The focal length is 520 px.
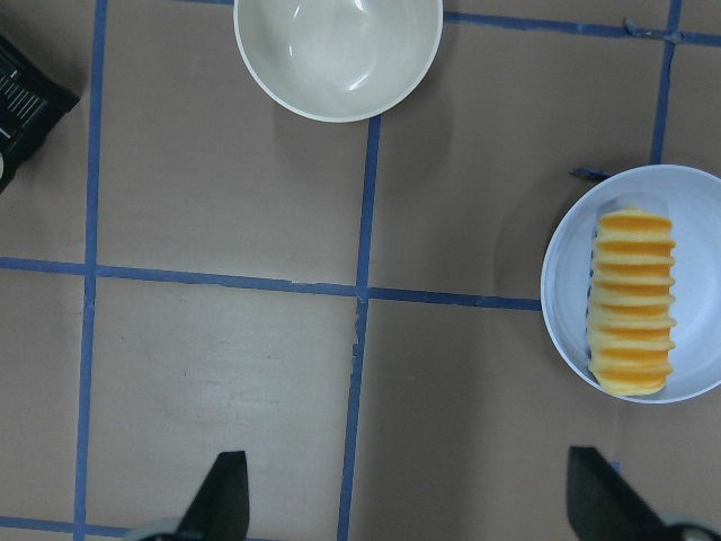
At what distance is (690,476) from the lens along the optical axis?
475mm

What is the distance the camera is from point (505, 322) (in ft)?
1.52

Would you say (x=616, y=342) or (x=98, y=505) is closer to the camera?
(x=616, y=342)

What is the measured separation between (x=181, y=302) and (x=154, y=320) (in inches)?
1.15

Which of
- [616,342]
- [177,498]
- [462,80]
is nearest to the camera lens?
[616,342]

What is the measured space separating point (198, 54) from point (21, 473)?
1.341 ft

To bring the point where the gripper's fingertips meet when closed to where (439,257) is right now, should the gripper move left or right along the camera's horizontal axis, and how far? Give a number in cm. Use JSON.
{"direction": "right", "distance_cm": 5.5}

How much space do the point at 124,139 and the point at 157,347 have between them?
0.18 m

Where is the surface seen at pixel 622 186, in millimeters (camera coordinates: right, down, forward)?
(216, -72, 436)

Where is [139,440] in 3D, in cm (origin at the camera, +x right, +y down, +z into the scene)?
(-20.3, 15.2, 47.2)

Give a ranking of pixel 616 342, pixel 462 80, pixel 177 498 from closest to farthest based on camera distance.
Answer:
pixel 616 342, pixel 462 80, pixel 177 498

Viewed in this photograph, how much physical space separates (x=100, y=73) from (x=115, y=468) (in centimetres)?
35.0

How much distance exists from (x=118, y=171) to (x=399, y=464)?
35.9 cm

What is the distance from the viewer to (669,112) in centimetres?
45.0

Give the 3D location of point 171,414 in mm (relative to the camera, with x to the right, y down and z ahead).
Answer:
(-173, 127, 471)

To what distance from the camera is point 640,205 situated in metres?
0.45

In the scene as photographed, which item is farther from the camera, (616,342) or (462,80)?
(462,80)

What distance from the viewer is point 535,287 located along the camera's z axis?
1.517 feet

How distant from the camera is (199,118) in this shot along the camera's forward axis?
0.45m

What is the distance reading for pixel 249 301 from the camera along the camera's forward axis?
18.22 inches

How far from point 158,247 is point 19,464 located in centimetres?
23.9

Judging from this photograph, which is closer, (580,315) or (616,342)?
(616,342)

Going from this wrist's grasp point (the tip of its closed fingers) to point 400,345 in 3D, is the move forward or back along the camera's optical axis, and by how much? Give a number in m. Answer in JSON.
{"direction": "forward", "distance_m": 0.305}

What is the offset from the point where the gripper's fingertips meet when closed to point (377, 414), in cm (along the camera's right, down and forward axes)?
(0.1, 7.0, 31.0)

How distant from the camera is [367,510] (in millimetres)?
477

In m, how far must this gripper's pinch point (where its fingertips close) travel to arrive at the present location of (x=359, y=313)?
0.30

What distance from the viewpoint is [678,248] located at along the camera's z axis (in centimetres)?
45.7
